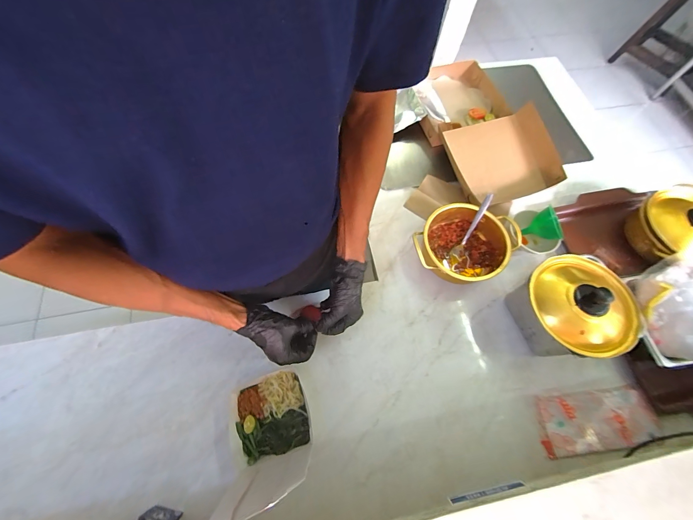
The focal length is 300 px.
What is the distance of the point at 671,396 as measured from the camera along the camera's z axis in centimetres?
54.1

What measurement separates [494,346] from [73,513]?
2.544ft

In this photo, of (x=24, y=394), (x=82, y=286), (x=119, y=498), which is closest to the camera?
(x=82, y=286)

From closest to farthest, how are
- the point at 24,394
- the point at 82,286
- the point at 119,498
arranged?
1. the point at 82,286
2. the point at 119,498
3. the point at 24,394

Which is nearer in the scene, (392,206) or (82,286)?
(82,286)

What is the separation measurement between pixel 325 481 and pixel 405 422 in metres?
0.165

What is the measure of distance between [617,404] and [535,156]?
21.82 inches

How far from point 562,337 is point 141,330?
2.536ft

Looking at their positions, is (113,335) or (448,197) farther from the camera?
(448,197)

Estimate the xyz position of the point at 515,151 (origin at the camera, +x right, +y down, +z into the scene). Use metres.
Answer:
(0.433, -0.280, 0.758)

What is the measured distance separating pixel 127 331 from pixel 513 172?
952 millimetres

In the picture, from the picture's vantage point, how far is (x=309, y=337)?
0.516 meters

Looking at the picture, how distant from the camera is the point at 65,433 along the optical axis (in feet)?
1.683

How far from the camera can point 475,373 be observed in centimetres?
57.4

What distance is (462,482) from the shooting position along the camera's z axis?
0.490 metres

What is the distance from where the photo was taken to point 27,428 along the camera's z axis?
1.690ft

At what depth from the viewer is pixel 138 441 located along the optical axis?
51.3 cm

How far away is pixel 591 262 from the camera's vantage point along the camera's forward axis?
1.762ft

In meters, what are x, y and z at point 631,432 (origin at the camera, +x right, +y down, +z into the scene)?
(0.496, 0.299, 0.513)

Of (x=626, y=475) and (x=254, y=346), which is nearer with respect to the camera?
(x=626, y=475)

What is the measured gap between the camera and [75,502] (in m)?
0.473

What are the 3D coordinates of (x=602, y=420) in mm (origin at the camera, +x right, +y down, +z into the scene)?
(458, 288, 529)

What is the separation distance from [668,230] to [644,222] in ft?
0.136
